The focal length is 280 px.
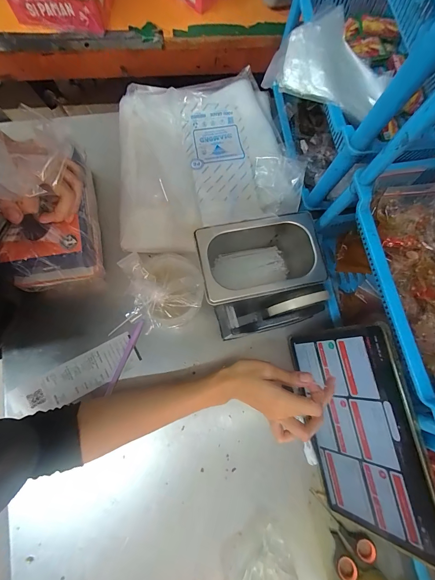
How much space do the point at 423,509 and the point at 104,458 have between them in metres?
0.40

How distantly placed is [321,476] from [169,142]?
592 millimetres

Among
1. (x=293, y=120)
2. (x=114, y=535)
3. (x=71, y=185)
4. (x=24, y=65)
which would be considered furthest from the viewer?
(x=24, y=65)

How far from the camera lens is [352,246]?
488mm

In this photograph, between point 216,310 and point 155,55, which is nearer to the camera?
point 216,310

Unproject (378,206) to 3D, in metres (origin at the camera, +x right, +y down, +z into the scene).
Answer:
(0.202, -0.105, 0.350)

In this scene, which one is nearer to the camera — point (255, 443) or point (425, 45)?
point (425, 45)

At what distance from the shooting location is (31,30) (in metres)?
0.57

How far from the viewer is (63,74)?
25.35 inches

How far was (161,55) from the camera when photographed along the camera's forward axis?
0.62m

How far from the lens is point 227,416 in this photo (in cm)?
43.9

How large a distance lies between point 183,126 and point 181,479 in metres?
0.56

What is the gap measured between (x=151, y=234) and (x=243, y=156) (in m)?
0.21

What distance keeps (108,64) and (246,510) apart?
35.18 inches

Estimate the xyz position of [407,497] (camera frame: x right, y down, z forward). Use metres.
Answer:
(0.211, 0.230, 0.314)

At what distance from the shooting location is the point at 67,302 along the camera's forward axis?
1.580 feet

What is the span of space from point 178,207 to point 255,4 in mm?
541

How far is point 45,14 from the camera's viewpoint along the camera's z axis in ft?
1.79

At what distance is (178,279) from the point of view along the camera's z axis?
36.4 cm

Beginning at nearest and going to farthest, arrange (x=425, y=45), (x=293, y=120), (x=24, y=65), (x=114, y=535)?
(x=425, y=45)
(x=114, y=535)
(x=293, y=120)
(x=24, y=65)

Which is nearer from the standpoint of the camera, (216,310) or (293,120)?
(216,310)

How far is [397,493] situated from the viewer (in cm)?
32.2

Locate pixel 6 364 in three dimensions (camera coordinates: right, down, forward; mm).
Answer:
(-313, 110, 424)
